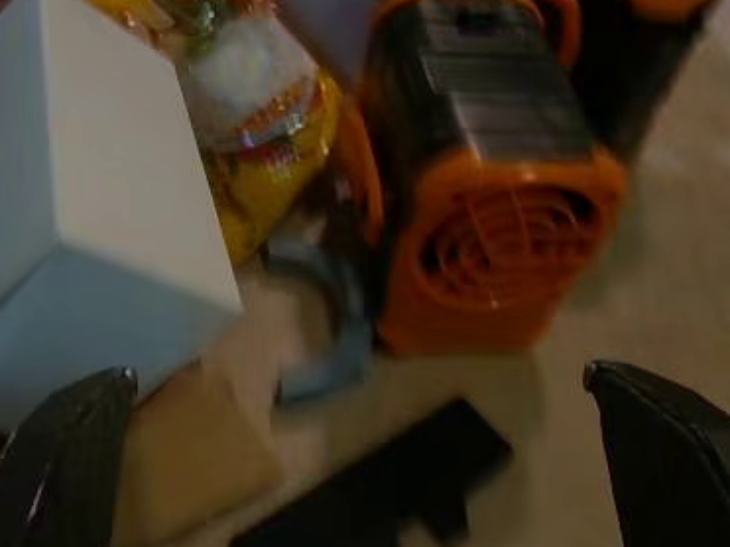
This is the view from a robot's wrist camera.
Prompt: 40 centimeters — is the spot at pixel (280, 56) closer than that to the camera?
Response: yes

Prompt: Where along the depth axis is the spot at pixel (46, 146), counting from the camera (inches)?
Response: 5.4 inches

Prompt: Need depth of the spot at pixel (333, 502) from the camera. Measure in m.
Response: 0.189 meters

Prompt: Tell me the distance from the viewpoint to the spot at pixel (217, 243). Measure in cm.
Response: 16.4 centimeters

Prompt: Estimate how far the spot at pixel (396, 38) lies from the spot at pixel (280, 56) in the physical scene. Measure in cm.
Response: 3.2 centimeters

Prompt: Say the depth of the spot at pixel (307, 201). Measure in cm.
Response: 25.7 centimeters

